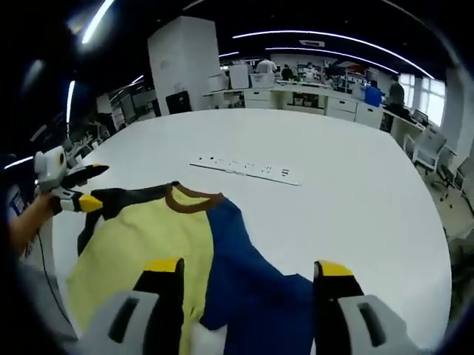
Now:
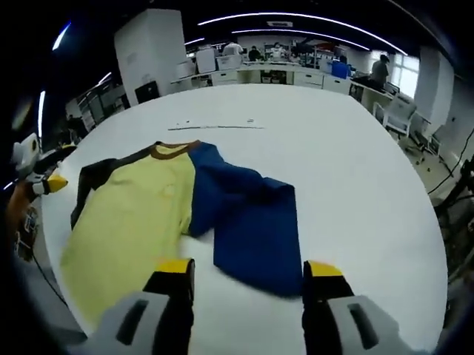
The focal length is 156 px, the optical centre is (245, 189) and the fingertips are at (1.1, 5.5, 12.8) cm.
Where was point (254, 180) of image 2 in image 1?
[274, 281]
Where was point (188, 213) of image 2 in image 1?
[201, 302]
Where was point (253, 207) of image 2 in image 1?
[272, 310]
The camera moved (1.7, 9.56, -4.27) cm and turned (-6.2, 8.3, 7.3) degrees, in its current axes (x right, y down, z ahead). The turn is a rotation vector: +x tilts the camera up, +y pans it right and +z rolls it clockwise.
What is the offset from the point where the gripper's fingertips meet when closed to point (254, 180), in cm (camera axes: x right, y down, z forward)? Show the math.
Same point in image 1: (274, 281)
Lens distortion: too large to triangulate
Estimated depth ≈ 19.4 cm
Right of the camera = (x - centre x) · depth / focal length = (254 - 245) · 19.4 / 156 = 1.1 cm
Down from the camera = (y - centre y) · depth / focal length = (180 - 189) · 19.4 / 156 = -1.1 cm
From the fingertips = (right, down, depth) - fingertips = (1.1, -1.1, 19.4) - (1.1, 5.5, 12.8) = (0.0, -6.6, 6.6) cm
Is that point where the fingertips would close? no
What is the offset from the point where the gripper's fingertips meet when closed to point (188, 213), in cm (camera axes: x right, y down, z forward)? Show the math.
Same point in image 1: (201, 302)
Lens distortion: too large to triangulate
Estimated depth ≈ 19.7 cm
Right of the camera ≈ -7.6 cm
Down from the camera ≈ 3.2 cm
From the fingertips = (right, down, depth) - fingertips = (-7.6, 3.2, 19.7) - (1.1, 5.5, 12.8) = (-8.7, -2.3, 6.9) cm
Is that point where the fingertips would close? no
